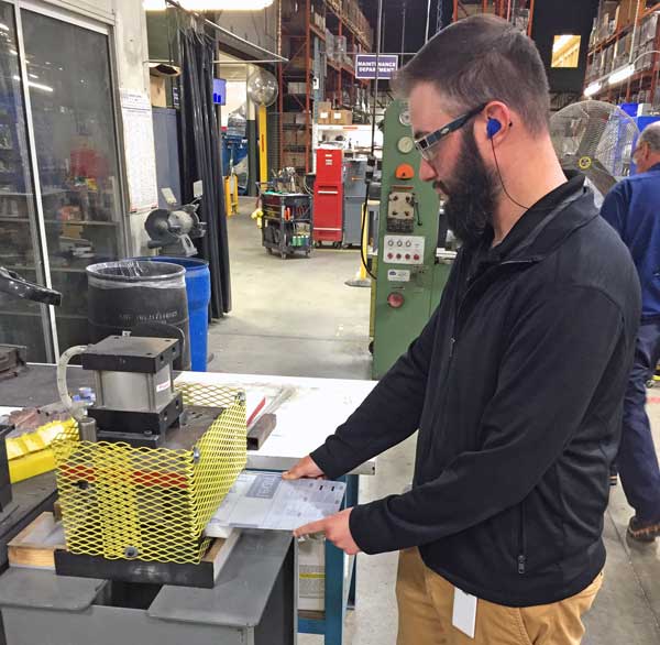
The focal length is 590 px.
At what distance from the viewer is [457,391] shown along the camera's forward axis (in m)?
0.87

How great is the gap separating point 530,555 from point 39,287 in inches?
39.2

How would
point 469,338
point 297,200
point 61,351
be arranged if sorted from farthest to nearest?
point 297,200, point 61,351, point 469,338

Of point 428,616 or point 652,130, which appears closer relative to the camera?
point 428,616

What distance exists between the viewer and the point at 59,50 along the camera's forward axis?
10.0 feet

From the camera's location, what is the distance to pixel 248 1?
3762 mm

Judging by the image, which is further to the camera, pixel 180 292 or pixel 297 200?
pixel 297 200

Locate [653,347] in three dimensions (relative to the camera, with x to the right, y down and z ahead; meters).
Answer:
(1.20, 0.09, 2.18)

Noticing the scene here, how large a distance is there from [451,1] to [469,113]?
13.1 metres

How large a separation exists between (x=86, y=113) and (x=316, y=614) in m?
2.95

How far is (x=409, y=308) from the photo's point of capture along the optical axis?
10.9 ft

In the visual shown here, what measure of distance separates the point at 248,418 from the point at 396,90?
828mm

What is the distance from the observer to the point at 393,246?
10.5ft

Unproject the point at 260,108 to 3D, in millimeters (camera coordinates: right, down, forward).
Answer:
(-1317, -4034, 11062)

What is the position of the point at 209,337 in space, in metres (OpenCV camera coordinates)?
(-0.90, 0.11, 4.38)

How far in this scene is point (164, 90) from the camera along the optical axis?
4.12m

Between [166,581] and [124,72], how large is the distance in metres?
3.20

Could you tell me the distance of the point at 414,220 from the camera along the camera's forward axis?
3.12 metres

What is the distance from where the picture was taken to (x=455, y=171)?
89 cm

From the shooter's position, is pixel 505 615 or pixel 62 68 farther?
pixel 62 68

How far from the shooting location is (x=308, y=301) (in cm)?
539

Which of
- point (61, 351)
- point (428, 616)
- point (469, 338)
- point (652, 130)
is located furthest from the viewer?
point (61, 351)

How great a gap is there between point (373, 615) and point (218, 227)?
3371 millimetres
